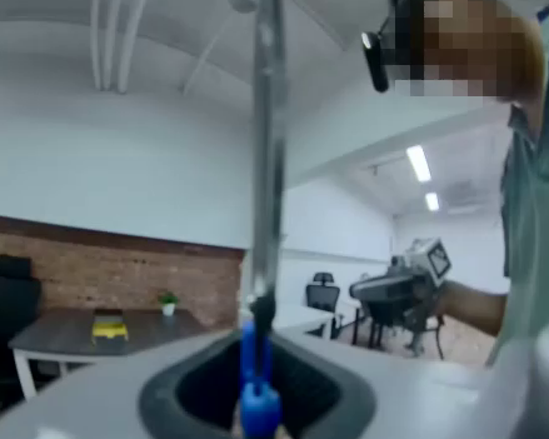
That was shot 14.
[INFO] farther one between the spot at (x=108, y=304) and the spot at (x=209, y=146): the spot at (x=209, y=146)
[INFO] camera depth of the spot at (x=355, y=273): 3.84 meters
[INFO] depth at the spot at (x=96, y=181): 1.09 meters
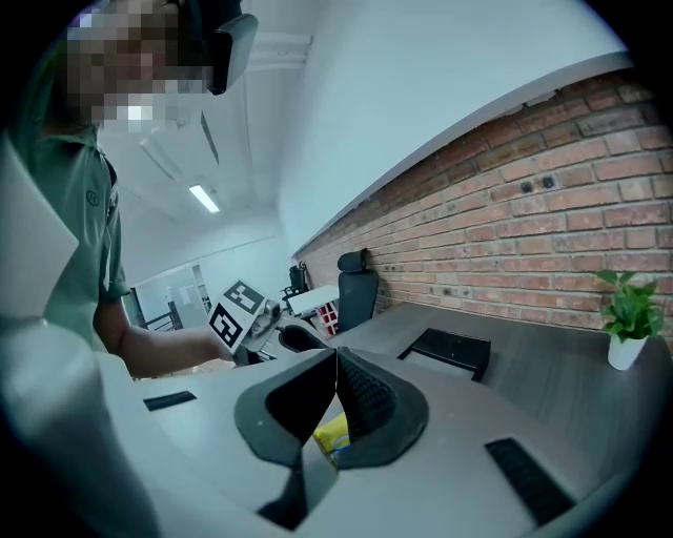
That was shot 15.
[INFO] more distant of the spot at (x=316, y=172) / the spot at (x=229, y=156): the spot at (x=229, y=156)
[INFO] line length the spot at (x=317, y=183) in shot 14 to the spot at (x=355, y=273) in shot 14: 2.16 meters
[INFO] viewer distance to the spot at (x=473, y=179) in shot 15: 0.39 meters
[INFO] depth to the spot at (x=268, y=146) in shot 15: 1.95 meters
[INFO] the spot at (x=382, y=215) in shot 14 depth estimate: 5.14 meters
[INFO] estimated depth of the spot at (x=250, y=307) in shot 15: 0.21 meters
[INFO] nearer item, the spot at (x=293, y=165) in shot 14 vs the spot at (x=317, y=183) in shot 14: the spot at (x=293, y=165) in shot 14
